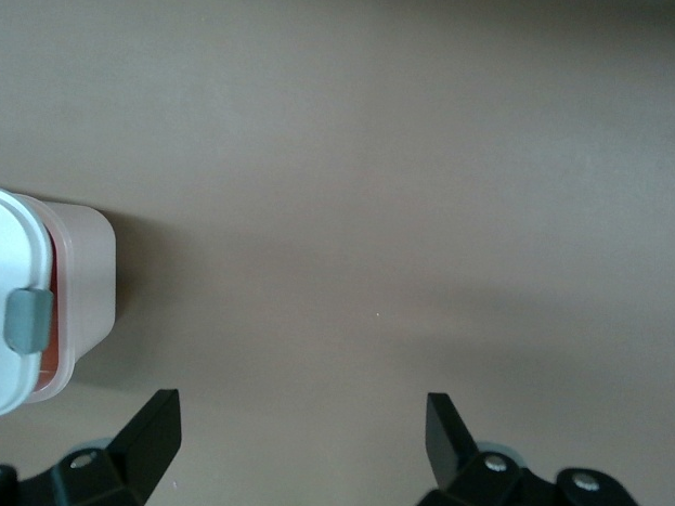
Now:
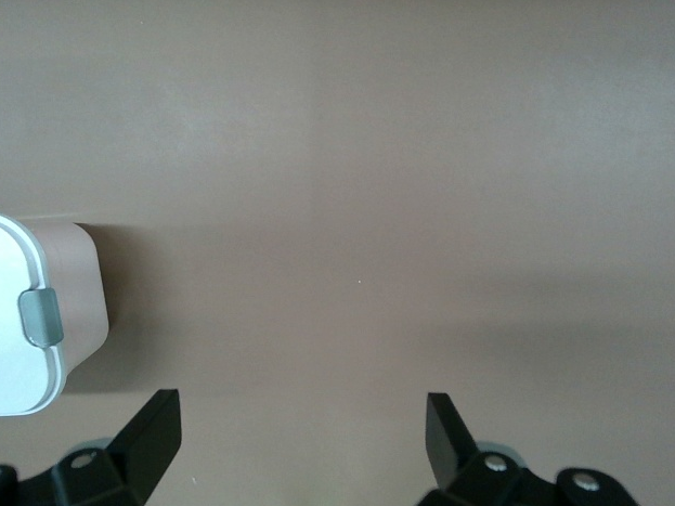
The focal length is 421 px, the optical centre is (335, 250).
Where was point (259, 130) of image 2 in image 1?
[303, 147]
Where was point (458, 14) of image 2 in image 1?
[518, 68]
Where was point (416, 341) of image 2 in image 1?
[423, 377]
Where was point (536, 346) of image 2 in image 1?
[538, 397]
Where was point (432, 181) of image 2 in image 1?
[465, 225]
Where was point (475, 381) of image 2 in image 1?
[473, 423]
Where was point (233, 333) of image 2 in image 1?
[243, 343]
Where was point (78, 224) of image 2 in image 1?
[100, 211]
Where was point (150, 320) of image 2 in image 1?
[159, 317]
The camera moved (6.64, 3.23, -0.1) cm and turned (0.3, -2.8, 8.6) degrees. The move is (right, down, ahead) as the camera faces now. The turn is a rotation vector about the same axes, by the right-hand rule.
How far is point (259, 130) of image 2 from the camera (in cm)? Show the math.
In image 1: (303, 147)
Lens distortion: small
With the camera's turn undone = (303, 147) rotated by (-0.3, 2.8, -8.6) degrees = (309, 154)
Disparity in x = 309 - 259 = 50 px
Pixels from centre = 309 - 335 = -26 px
Depth = (focal length × move right - pixels from centre × move ahead) / disparity = (421 × 6.64 - (-26) × (-0.1)) / 50 = (2795.44 - 2.6) / 50 = 2792.84 / 50 = 55.9 cm
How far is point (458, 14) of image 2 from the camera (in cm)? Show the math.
In image 1: (518, 68)
Lens distortion: small
With the camera's turn undone = (518, 68) rotated by (-0.3, 2.8, -8.6) degrees = (512, 39)
Disparity in x = 512 - 458 = 54 px
Pixels from centre = 512 - 335 = 177 px
Depth = (focal length × move right - pixels from centre × move ahead) / disparity = (421 × 6.64 - 177 × (-0.1)) / 54 = (2795.44 - (-17.7)) / 54 = 2813.14 / 54 = 52.1 cm
